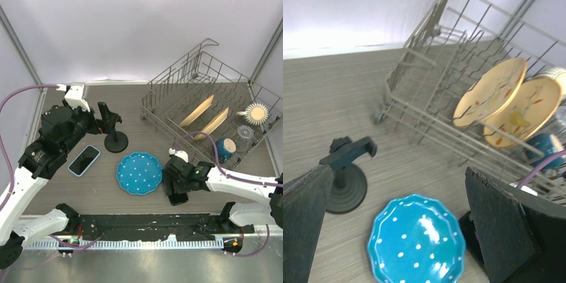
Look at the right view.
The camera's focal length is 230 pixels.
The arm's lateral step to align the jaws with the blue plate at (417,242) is 0.033 m to the right.
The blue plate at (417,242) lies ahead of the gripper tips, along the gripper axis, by 0.061 m.
